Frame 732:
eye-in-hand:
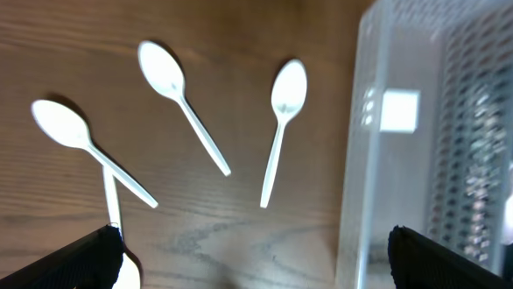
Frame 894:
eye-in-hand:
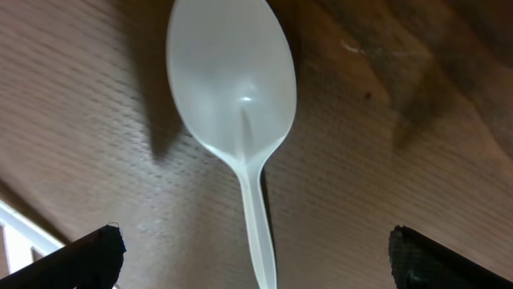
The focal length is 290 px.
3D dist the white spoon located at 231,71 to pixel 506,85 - 9 cm
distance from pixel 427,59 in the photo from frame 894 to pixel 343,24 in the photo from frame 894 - 3 cm
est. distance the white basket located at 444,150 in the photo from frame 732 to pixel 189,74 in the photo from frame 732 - 30 cm
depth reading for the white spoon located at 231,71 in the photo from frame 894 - 9 cm
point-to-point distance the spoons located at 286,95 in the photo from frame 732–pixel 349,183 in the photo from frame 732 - 12 cm
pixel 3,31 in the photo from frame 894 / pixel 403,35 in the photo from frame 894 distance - 12 cm
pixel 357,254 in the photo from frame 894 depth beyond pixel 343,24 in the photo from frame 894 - 6 cm
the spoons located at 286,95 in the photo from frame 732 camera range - 32 cm
